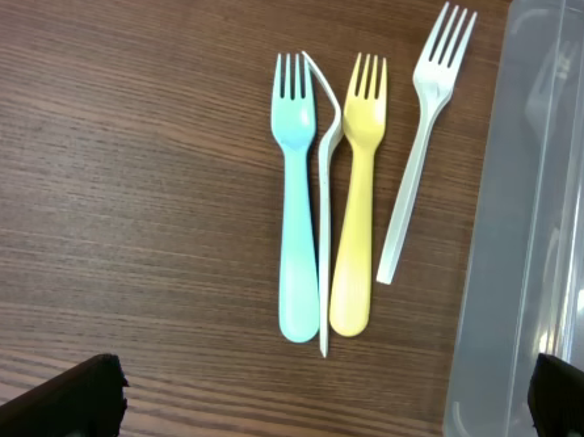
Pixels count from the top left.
The gripper is lined up with the thin white fork located at (437, 67) once it moves 3 inches right and 2 inches up.
In the tool frame, the yellow fork located at (364, 112) is offset from the fingertips by 1 inch right, 1 inch up and 7 inches forward.
From the end effector fingertips to the blue fork located at (294, 105) it is 7 inches.
